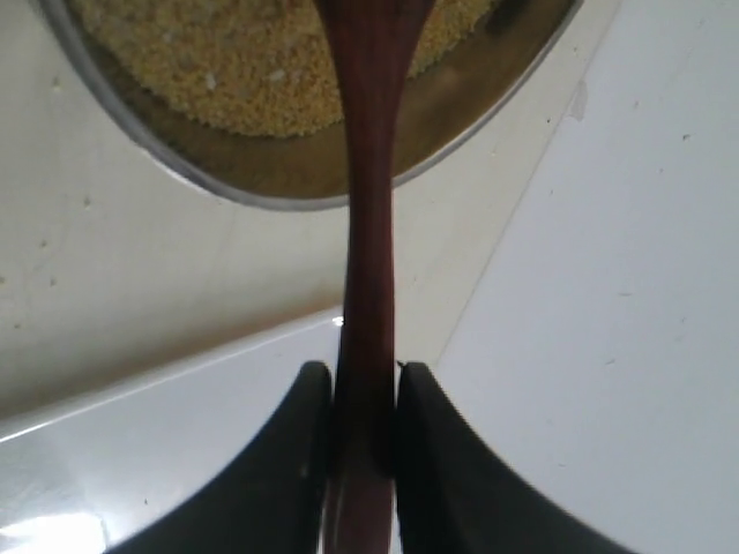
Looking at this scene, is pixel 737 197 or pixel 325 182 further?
pixel 737 197

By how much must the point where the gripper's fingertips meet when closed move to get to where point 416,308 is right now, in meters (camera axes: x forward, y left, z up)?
(0.269, -0.034, -0.006)

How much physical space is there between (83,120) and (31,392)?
0.107m

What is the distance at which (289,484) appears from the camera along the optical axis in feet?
0.242

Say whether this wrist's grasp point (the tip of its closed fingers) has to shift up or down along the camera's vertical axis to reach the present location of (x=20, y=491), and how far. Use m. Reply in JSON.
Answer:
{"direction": "down", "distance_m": 0.064}

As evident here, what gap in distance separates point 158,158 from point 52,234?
9.4 cm

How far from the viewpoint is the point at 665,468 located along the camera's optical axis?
1.186 feet

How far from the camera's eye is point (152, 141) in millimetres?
94

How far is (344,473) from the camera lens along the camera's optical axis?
0.327ft

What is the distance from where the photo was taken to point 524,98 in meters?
0.305

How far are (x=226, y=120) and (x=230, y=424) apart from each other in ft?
0.749

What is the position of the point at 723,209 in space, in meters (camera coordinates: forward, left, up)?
(0.298, -0.185, 0.023)

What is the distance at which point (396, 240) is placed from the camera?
311 mm

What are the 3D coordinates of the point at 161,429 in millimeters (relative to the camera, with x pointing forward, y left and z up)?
(272, 98, -84)

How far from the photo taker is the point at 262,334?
27.2 centimetres

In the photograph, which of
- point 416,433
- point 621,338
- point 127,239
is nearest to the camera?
point 416,433

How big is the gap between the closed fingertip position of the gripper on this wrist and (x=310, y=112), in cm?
7.3

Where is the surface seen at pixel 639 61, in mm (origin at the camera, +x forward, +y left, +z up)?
(310, -147, 103)

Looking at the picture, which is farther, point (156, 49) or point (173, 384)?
point (173, 384)

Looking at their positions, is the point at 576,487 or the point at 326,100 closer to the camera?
the point at 326,100

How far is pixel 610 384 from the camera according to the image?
0.377 m

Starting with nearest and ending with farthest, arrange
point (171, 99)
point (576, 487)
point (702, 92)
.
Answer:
1. point (171, 99)
2. point (702, 92)
3. point (576, 487)

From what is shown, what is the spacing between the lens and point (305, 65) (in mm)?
137

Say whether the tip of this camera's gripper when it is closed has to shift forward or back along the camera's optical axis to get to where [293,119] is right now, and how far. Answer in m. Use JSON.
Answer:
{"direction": "forward", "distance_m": 0.022}

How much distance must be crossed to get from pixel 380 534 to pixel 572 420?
0.345 m

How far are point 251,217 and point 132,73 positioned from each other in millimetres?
117

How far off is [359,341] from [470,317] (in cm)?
36.8
